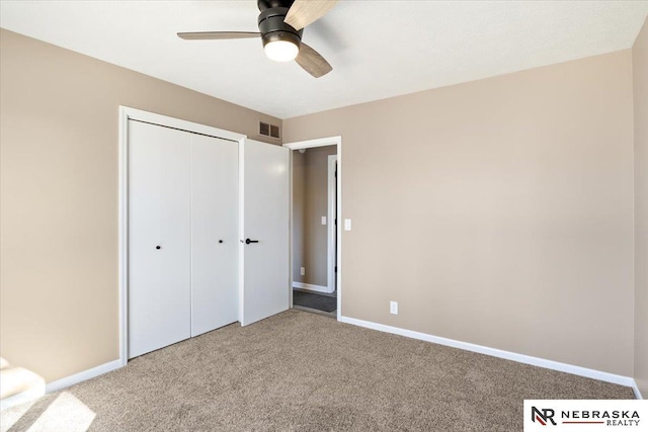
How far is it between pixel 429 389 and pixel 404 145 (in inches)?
85.3

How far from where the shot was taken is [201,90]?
3129 millimetres

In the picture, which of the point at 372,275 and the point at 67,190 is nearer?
the point at 67,190

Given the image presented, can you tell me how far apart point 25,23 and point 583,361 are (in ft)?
14.7

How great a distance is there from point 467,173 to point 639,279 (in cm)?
137

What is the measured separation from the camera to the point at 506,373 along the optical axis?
246 cm

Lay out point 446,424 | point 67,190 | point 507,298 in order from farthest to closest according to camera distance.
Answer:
point 507,298, point 67,190, point 446,424

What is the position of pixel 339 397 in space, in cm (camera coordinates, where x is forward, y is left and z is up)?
(215, -11, -122)

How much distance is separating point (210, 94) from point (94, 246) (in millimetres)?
1771

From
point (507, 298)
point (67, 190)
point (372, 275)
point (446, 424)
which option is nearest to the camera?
point (446, 424)

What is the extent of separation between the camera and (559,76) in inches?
98.0

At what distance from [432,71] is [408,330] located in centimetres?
243

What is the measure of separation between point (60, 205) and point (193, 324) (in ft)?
5.08

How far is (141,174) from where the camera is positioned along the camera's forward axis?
2.71 meters

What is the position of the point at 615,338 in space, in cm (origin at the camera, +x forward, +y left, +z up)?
(233, -212, -89)

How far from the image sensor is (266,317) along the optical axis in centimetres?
376

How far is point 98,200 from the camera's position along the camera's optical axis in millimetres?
2463

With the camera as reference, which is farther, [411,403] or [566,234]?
[566,234]

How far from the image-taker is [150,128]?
2.77 m

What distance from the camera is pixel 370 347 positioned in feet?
9.66

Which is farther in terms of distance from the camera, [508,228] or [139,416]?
[508,228]

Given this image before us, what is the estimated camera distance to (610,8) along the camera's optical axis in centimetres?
182

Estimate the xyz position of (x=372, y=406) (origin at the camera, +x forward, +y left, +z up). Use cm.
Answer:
(205, -31, -122)
